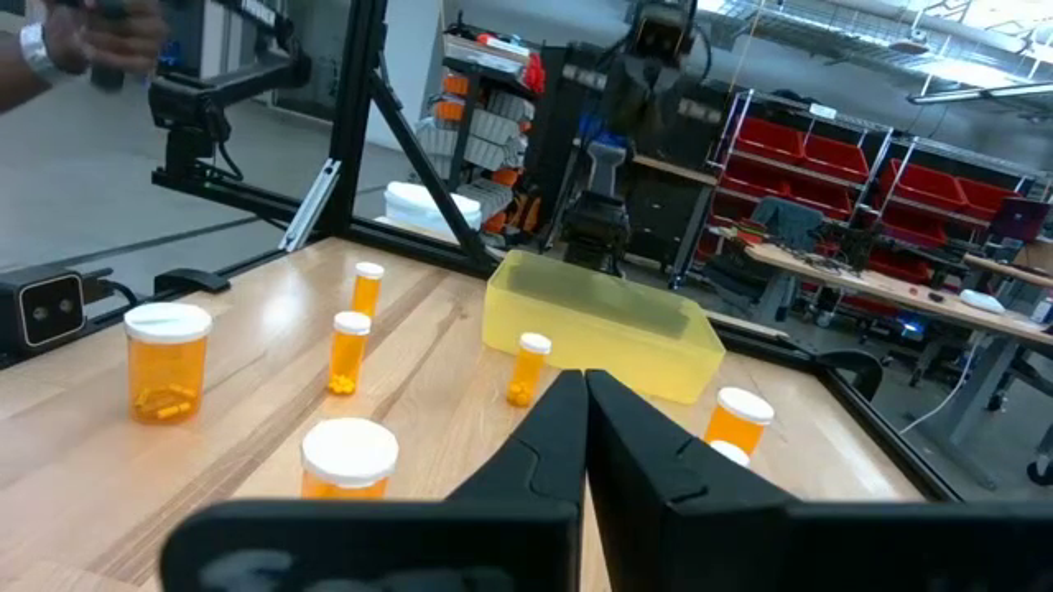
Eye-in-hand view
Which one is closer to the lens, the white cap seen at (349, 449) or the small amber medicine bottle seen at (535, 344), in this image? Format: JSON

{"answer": "white cap"}

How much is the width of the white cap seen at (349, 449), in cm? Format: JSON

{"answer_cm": 4.4}

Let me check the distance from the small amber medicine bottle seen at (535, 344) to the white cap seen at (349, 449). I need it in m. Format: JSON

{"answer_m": 0.214}

